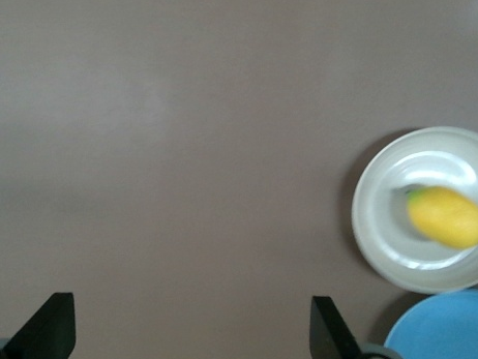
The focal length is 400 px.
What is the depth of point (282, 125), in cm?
50.1
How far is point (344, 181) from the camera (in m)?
0.500
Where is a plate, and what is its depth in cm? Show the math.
Location: (459, 159)
Edge pixels: (439, 127), (439, 292)
Apparent size = 292 - 127 = 165 px
Actual size ~ 19.9 cm
Distance = focal length * actual size / apparent size = 400 * 19.9 / 165 = 48.2 cm
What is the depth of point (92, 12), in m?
0.508
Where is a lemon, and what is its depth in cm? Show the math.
Location: (444, 215)
Edge pixels: (435, 240), (455, 192)
Apparent size = sqrt((455 - 435)**2 + (240 - 192)**2) = 52 px
Actual size ~ 5.8 cm
Distance = focal length * actual size / apparent size = 400 * 5.8 / 52 = 44.6 cm
